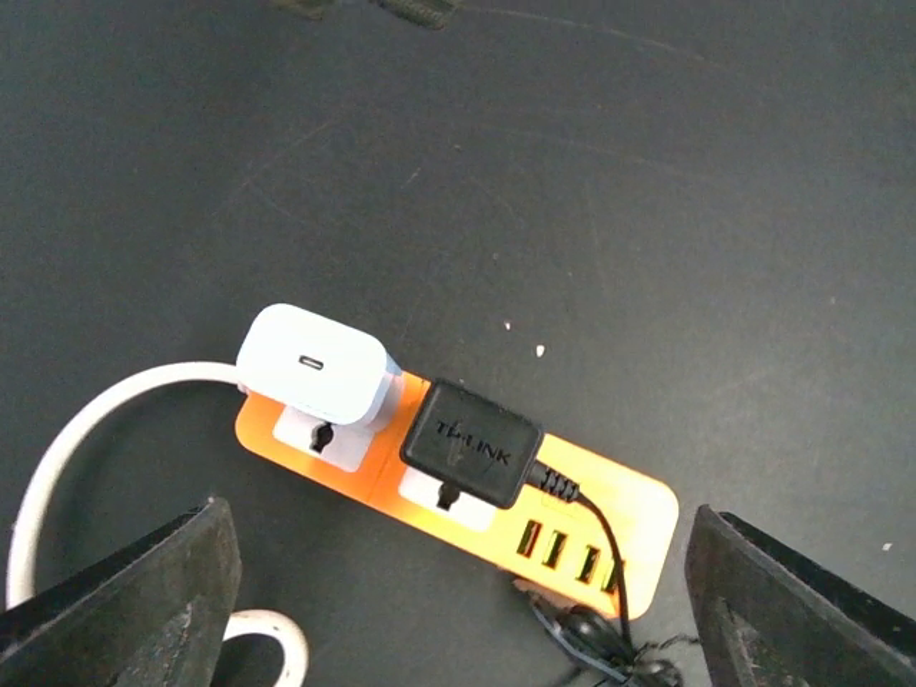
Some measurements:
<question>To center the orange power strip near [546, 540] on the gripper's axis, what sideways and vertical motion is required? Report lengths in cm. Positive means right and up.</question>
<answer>[3, -7]</answer>
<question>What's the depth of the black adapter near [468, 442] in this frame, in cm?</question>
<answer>15</answer>
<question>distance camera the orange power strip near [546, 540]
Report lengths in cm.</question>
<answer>19</answer>
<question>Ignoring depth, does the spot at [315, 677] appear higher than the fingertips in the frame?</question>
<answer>no</answer>
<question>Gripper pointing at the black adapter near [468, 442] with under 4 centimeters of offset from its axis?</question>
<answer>yes</answer>
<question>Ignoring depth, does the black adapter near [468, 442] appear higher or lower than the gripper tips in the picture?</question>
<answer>higher</answer>
